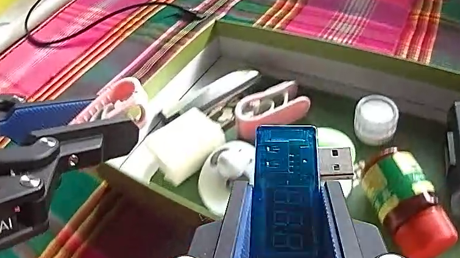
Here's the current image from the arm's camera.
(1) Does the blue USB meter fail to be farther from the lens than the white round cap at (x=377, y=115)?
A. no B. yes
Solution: B
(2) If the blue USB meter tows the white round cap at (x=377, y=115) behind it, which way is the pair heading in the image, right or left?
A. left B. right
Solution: A
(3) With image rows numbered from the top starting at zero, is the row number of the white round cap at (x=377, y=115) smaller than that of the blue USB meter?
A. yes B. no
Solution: A
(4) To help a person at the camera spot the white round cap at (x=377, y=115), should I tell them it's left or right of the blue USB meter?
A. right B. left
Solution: A
